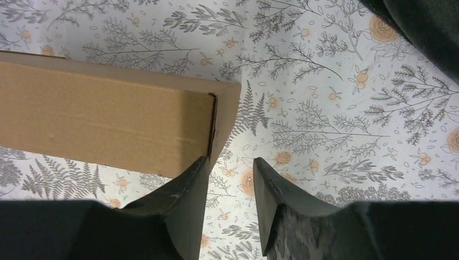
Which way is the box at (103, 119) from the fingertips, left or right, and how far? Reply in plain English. The lateral move that lines the hand up with the box at (103, 119) is 8.3 cm left.
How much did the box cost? The photo can't show what the box cost.
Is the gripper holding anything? No, its jaws look open and empty.
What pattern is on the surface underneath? It has a pattern of leafy sprigs and small orange-tan flowers on a pale background.
